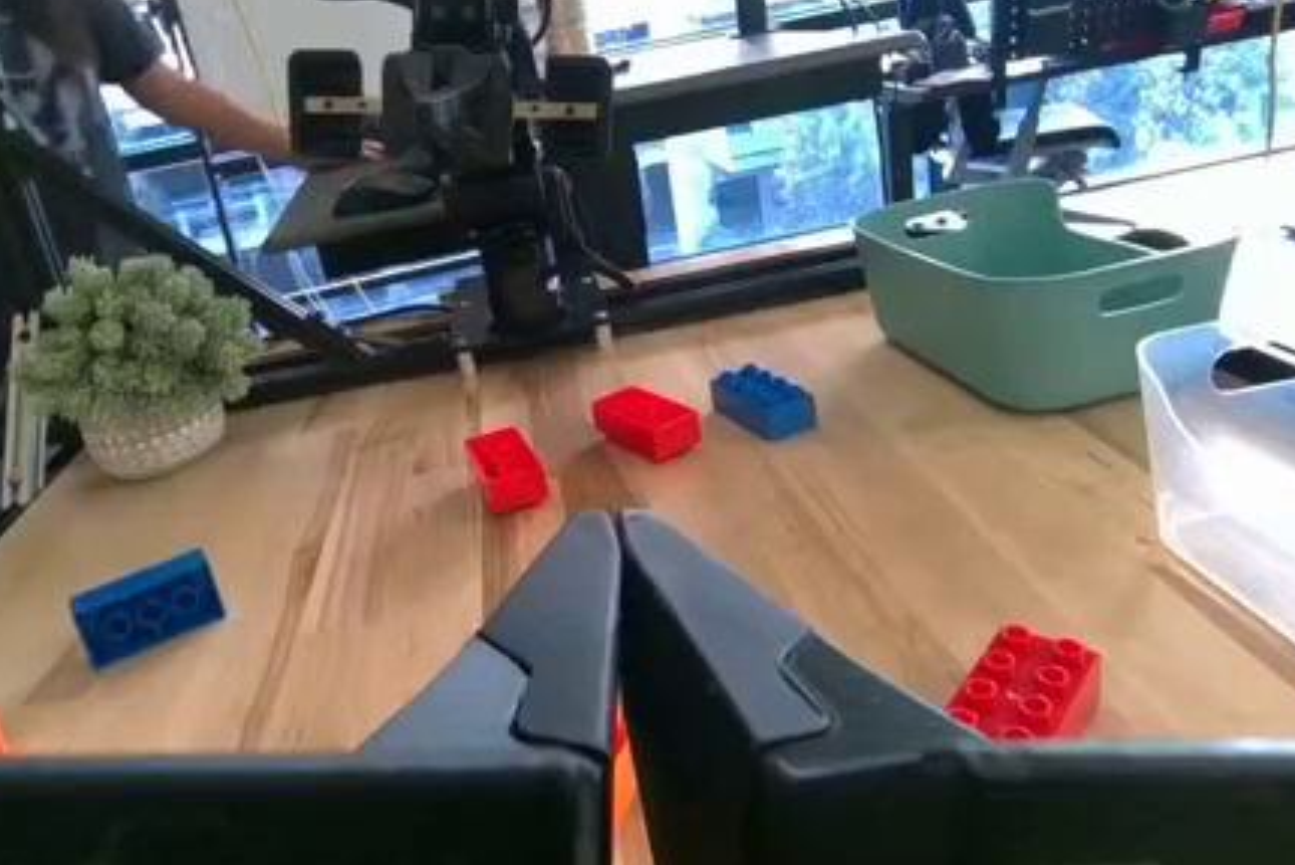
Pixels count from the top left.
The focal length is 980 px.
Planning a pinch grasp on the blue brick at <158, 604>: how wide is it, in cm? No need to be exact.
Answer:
3 centimetres
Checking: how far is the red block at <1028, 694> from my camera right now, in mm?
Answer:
305 millimetres
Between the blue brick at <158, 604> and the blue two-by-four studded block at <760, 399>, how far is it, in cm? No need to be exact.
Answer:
33 centimetres
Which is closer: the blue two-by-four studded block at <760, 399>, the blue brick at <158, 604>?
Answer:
the blue brick
